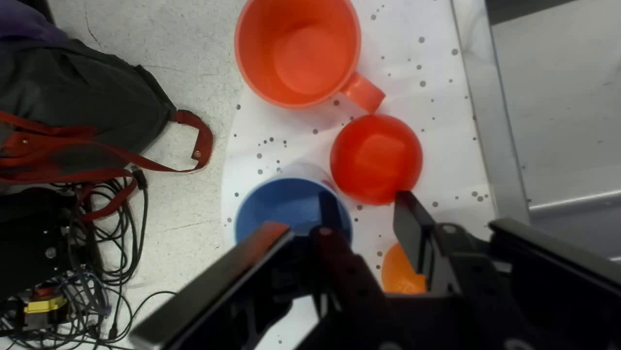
Measured point to point, the red-orange mug at <306, 54> and the orange at <397, 272> are 12 cm apart.
In this image, the depth of the red ball at <376, 158> is roughly 17 cm.
The distance from the camera to the red-orange mug at <306, 54> is 19 cm.
The estimated width of the red ball at <376, 158> is 4 cm.
